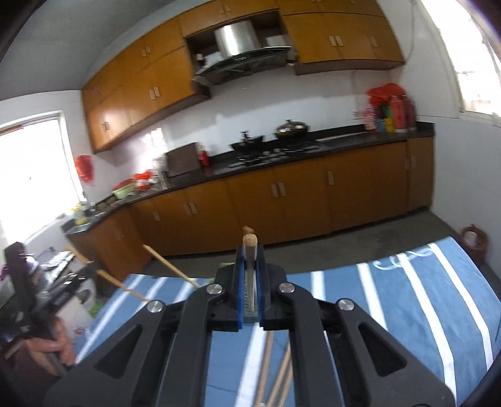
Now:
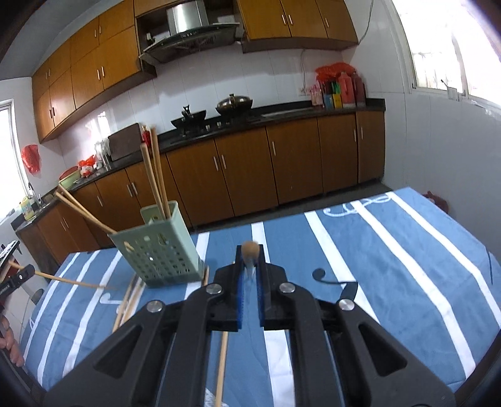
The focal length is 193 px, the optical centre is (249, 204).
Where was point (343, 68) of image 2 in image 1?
[393, 90]
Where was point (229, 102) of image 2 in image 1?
[286, 129]
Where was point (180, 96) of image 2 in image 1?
[237, 118]
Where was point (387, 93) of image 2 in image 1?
[436, 117]
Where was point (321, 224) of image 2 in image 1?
[370, 278]
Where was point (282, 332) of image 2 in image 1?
hidden
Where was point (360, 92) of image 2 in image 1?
[411, 116]
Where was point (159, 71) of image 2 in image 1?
[213, 92]
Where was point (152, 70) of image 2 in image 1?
[207, 91]
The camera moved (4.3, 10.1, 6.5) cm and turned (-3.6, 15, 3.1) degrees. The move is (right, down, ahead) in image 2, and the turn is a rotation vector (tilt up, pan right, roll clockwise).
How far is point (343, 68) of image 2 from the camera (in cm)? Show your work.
Same point in image 1: (393, 90)
Lens distortion: too large to triangulate
Depth ≈ 138.7 cm
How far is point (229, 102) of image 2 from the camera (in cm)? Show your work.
Same point in image 1: (286, 129)
Lens distortion: too large to triangulate
Depth ≈ 137.0 cm
